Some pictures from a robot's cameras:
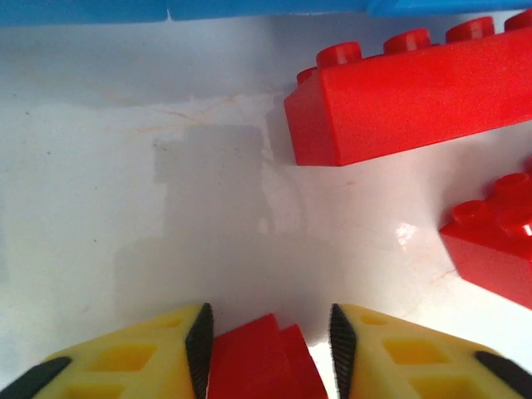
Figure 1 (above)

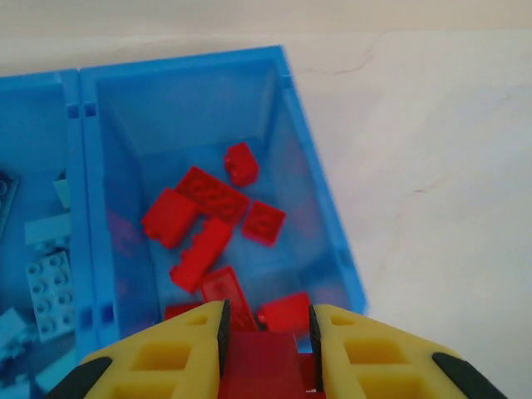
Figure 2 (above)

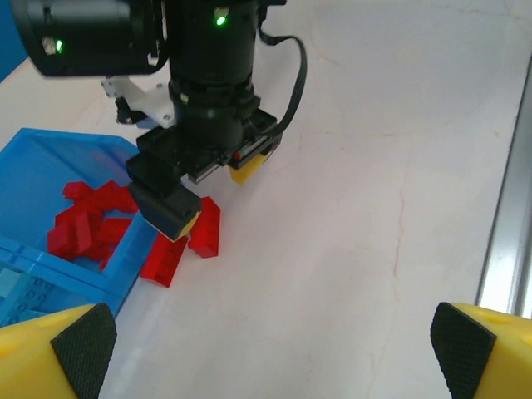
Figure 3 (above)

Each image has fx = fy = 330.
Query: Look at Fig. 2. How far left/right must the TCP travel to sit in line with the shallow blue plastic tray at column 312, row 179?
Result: Right: 1.1 inches.
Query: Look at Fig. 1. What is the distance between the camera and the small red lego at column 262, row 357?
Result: 3.0 inches.
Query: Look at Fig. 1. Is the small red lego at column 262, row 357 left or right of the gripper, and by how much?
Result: Left: 0.1 inches.
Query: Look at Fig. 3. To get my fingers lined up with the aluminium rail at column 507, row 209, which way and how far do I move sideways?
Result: Right: 8.7 inches.
